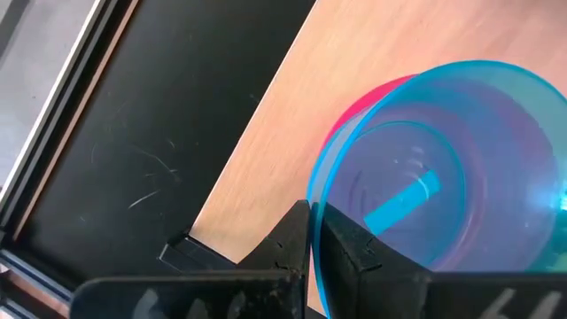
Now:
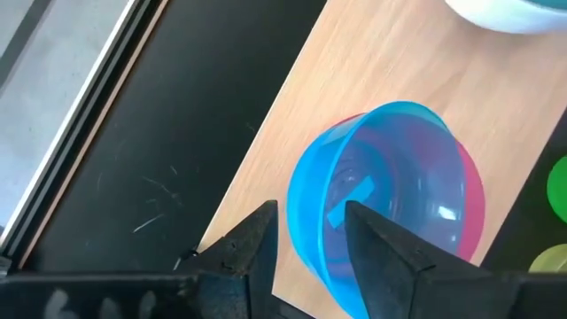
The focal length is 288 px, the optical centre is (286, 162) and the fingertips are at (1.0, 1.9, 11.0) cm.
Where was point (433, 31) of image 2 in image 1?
out of view
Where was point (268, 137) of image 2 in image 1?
[272, 107]
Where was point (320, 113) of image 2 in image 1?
[335, 81]
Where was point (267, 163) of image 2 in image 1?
[270, 138]
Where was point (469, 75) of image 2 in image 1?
[526, 33]
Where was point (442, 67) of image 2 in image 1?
[489, 25]
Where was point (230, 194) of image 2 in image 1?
[227, 172]
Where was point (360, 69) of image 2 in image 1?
[386, 26]
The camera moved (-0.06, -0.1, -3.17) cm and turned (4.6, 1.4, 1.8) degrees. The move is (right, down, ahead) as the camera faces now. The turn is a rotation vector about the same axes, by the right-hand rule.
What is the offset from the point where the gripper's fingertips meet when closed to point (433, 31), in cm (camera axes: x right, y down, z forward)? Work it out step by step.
Match in image 1: out of view, so can't triangulate
Depth ≈ 21.7 cm
Right of the camera ≈ 11.3 cm
Down from the camera ≈ -10.0 cm
From the fingertips = (right, down, depth) - fingertips = (11.3, -10.0, 21.7) - (1.0, 1.9, 11.0) = (10.3, -11.9, 10.7) cm
Between the fingers? no
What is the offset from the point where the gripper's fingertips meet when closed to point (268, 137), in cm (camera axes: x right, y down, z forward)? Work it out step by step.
Match in image 1: (272, 107)
Lens distortion: small
With the camera's turn undone = (272, 107) rotated by (-4.6, -1.4, -1.8) degrees = (264, 131)
Disparity in y = 131 - 137 = -6 px, too small to triangulate
Depth ≈ 22.1 cm
Right of the camera = (x - centre x) × depth / focal length = (268 - 286) × 22.1 / 288 = -1.4 cm
Down from the camera = (y - centre y) × depth / focal length = (137 - 162) × 22.1 / 288 = -1.9 cm
From the fingertips = (right, down, depth) - fingertips = (-1.4, -1.9, 22.1) - (1.0, 1.9, 11.0) = (-2.4, -3.8, 11.1) cm
Between the fingers? no
